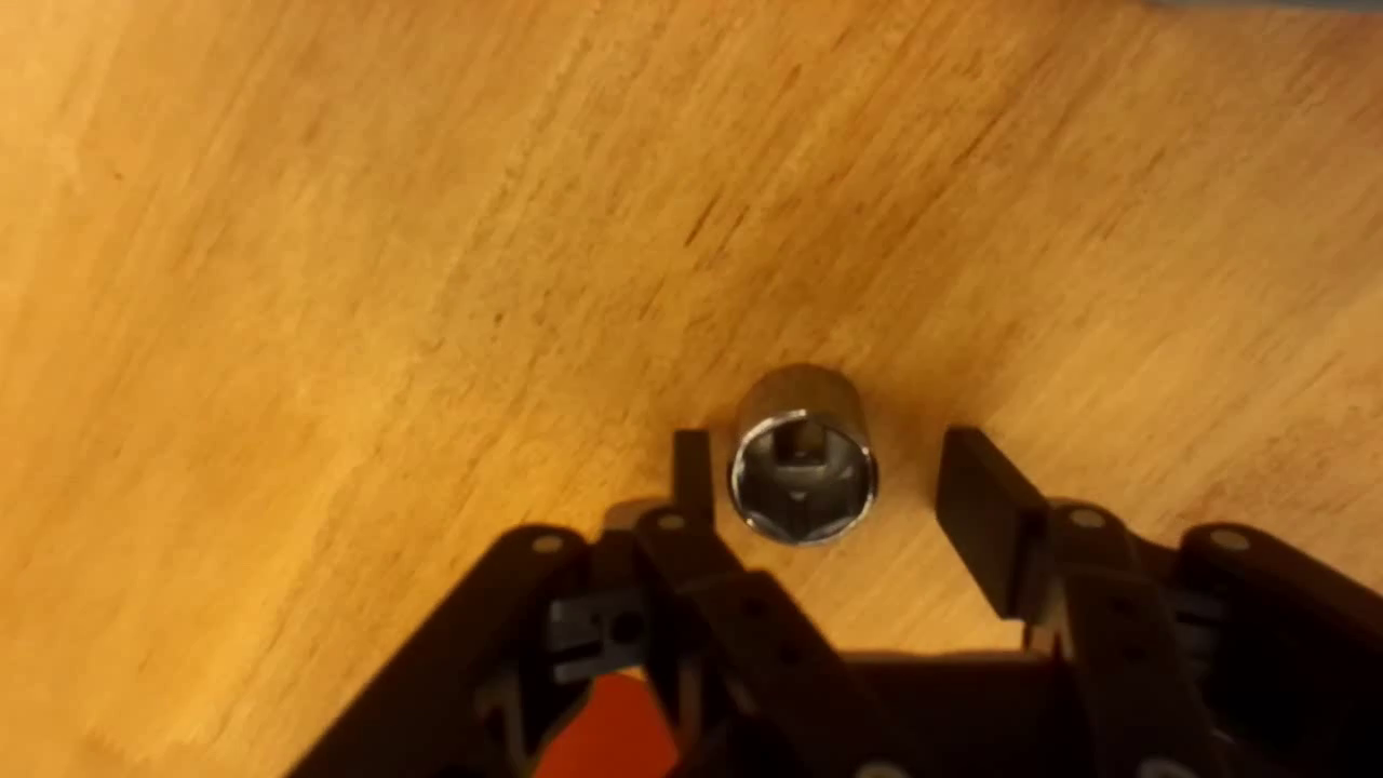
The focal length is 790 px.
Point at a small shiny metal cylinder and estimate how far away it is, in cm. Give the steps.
Location: (804, 468)
Edges: (776, 370), (819, 542)
Apparent size = sqrt((819 - 776)^2 + (542 - 370)^2) = 177 px
Actual size ≈ 3.5 cm
Distance = focal length * actual size / apparent size = 790 * 3.5 / 177 = 15.6 cm
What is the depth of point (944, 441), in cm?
16.6
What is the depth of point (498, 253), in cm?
16.2
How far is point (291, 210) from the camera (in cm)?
16.5
